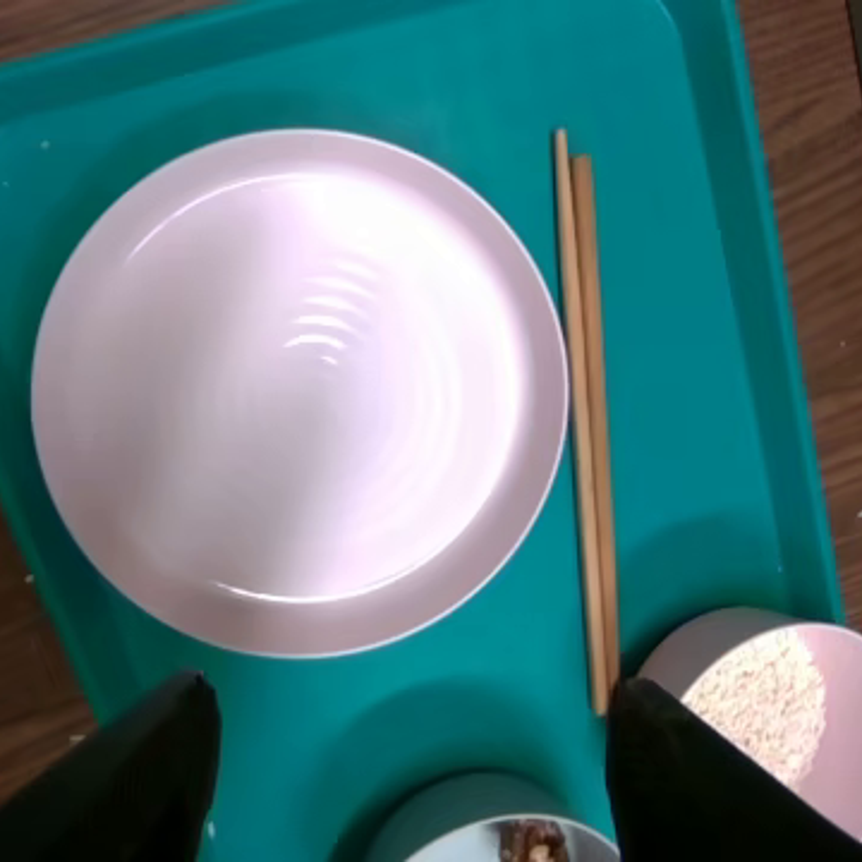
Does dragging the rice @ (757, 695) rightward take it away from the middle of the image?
yes
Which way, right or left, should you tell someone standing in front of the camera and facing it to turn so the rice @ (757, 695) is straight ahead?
left
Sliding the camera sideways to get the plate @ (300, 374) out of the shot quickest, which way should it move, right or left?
right
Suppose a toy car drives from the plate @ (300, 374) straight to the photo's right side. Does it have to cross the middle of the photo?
yes
